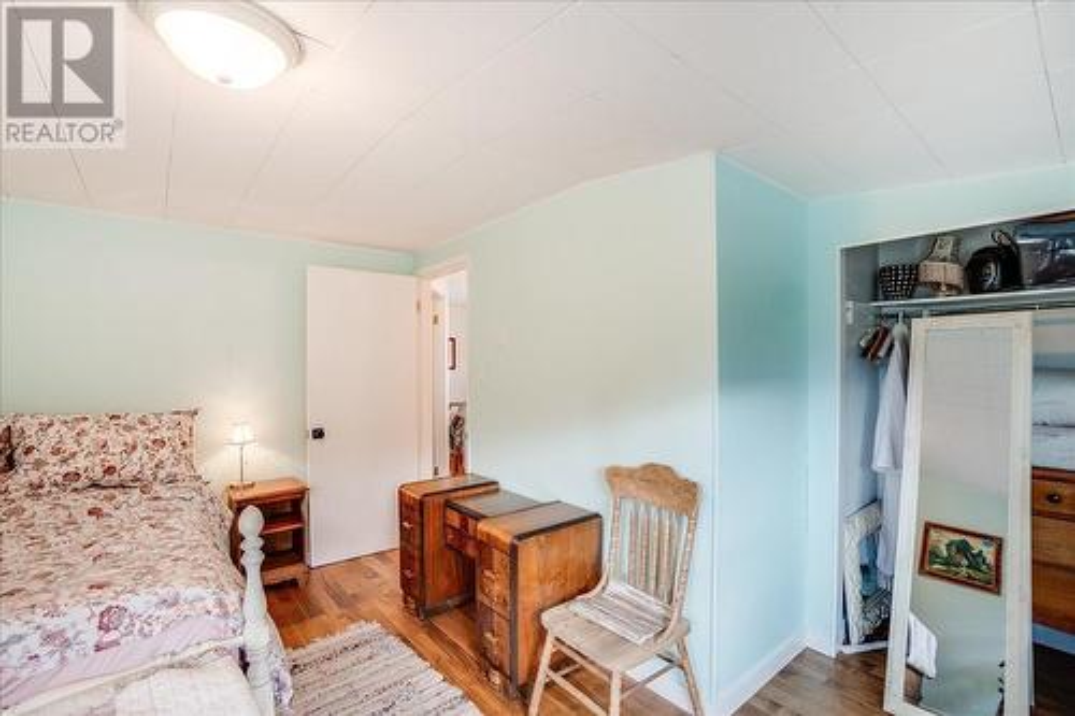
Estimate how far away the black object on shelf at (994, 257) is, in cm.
224.6
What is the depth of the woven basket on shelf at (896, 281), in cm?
254.1
